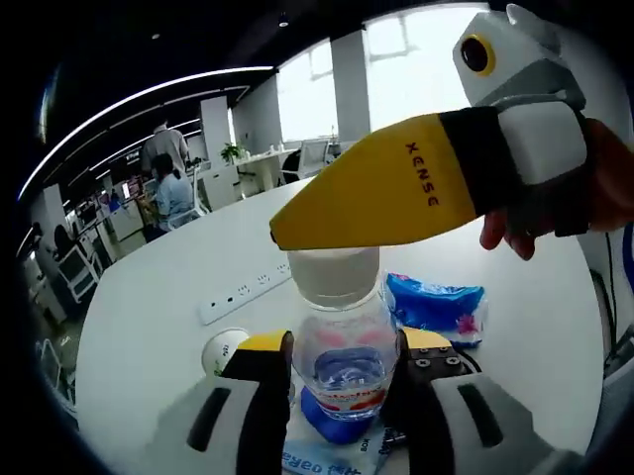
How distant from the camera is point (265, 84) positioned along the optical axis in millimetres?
3612

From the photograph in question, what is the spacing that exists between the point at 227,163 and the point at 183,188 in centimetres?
163.2

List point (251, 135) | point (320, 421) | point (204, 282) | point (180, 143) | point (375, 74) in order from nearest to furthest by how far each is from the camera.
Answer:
point (320, 421)
point (204, 282)
point (180, 143)
point (375, 74)
point (251, 135)

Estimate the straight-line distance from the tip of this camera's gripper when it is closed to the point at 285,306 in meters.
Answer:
0.19

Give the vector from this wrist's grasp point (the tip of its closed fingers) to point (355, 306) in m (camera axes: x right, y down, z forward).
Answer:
(0.009, -0.026, -0.045)

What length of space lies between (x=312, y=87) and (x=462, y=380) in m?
3.96

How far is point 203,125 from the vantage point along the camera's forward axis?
12.450ft

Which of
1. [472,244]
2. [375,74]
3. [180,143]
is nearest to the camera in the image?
[472,244]

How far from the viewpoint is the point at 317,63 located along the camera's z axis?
2.54 m

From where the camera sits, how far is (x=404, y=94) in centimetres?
191.3

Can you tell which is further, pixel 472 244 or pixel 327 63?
pixel 327 63

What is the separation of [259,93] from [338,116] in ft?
9.40

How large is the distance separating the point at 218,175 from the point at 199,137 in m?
3.21

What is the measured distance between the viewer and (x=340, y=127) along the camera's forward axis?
283.1 centimetres

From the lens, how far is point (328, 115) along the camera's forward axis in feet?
9.62

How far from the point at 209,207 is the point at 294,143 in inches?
83.61

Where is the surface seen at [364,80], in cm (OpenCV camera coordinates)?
(35.2, -215.7, 214.6)

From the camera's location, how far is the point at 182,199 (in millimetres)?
1483

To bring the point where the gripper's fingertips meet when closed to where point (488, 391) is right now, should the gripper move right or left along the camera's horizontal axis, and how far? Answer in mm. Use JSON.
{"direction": "right", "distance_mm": 55}

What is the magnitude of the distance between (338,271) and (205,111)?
5.90 m

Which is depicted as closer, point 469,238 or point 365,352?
point 365,352

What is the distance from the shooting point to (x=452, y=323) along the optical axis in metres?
0.21

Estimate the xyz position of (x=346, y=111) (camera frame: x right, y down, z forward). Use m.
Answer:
(0.127, -1.921, 2.614)

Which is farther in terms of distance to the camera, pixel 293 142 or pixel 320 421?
pixel 293 142

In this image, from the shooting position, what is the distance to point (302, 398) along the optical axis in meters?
0.16

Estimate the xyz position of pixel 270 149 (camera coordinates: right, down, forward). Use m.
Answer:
(-1.117, -1.571, 3.149)

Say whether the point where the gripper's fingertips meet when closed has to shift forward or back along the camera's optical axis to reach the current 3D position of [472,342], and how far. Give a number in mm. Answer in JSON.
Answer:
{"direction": "forward", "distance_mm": 66}
